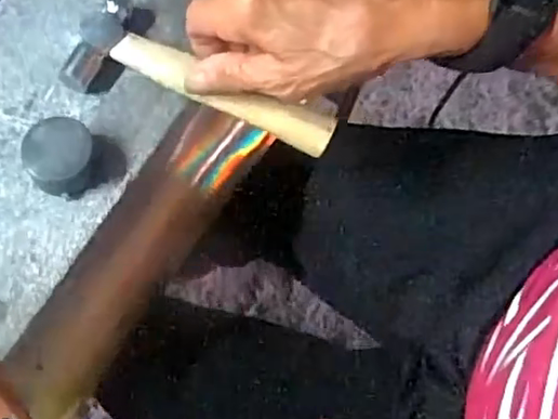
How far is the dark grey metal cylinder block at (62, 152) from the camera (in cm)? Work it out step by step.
Opposite edges: (58, 116), (58, 197)
Actual span ≈ 4.3 cm
Apparent span = 197 − 116 = 81 px
Focal length ≈ 640 px
Depth = focal length × actual span ÷ apparent span = 640 × 4.3 ÷ 81 = 34.0 cm
